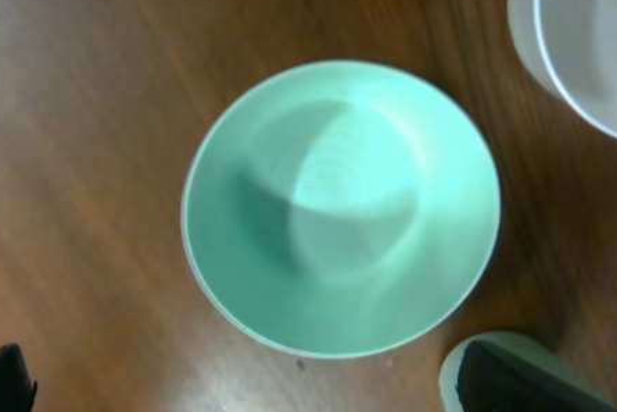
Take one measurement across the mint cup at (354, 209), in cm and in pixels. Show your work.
Actual span ≈ 12.0 cm
Edge pixels: (182, 209), (499, 209)
Span in the image = 499 − 182 = 317 px
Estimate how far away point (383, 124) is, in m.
0.20
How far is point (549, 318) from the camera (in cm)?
22.9
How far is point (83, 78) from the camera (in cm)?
20.9
